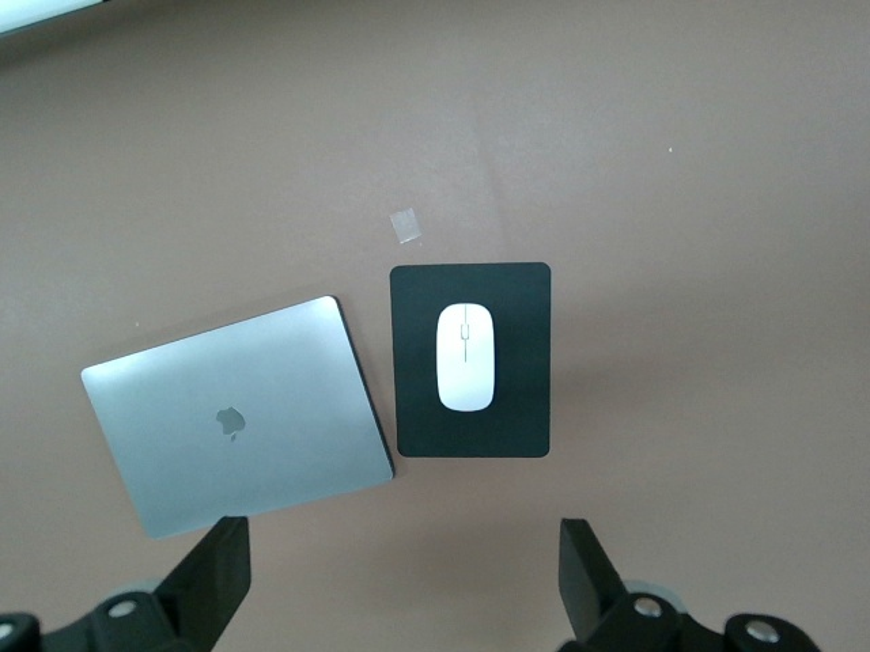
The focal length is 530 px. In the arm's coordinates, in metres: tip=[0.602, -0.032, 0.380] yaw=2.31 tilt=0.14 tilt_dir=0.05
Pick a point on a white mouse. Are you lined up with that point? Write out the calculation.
White mouse: at (464, 340)
Where the gripper would land: (462, 319)
Error right in the image ≈ 0.000 m
Error up in the image ≈ -0.022 m
Image right, in the arm's axes = (cos(yaw), sin(yaw)) = (cos(2.31), sin(2.31)) = (-0.674, 0.739)
Image up, in the arm's axes = (-sin(yaw), cos(yaw)) = (-0.739, -0.674)
Move = error right × image right + error up × image up = 0.000 × (-0.674, 0.739) + (-0.022) × (-0.739, -0.674) = (0.016, 0.015) m
Goal = tip + move = (0.602, -0.032) + (0.016, 0.015) = (0.618, -0.017) m
Length of the move = √(0.016² + 0.015²) = 0.022 m
Lined up (within 0.02 m)? 0.022 ≥ 0.02, so no
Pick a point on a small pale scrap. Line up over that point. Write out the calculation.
Small pale scrap: at (405, 224)
Where the gripper would land: (462, 319)
Error right in the image ≈ -0.057 m
Error up in the image ≈ 0.095 m
Image right, in the arm's axes = (cos(yaw), sin(yaw)) = (cos(2.31), sin(2.31)) = (-0.674, 0.739)
Image up, in the arm's axes = (-sin(yaw), cos(yaw)) = (-0.739, -0.674)
Move = error right × image right + error up × image up = -0.057 × (-0.674, 0.739) + 0.095 × (-0.739, -0.674) = (-0.032, -0.106) m
Goal = tip + move = (0.602, -0.032) + (-0.032, -0.106) = (0.570, -0.138) m
Length of the move = √((-0.032)² + (-0.106)²) = 0.111 m
Lined up already (within 0.02 m)? 0.111 ≥ 0.02, so no
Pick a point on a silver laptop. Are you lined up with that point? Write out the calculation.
Silver laptop: at (246, 417)
Where the gripper would land: (462, 319)
Error right in the image ≈ -0.234 m
Error up in the image ≈ -0.105 m
Image right, in the arm's axes = (cos(yaw), sin(yaw)) = (cos(2.31), sin(2.31)) = (-0.674, 0.739)
Image up, in the arm's axes = (-sin(yaw), cos(yaw)) = (-0.739, -0.674)
Move = error right × image right + error up × image up = -0.234 × (-0.674, 0.739) + (-0.105) × (-0.739, -0.674) = (0.235, -0.102) m
Goal = tip + move = (0.602, -0.032) + (0.235, -0.102) = (0.837, -0.134) m
Length of the move = √(0.235² + (-0.102)²) = 0.256 m
Lined up (within 0.02 m)? 0.256 ≥ 0.02, so no
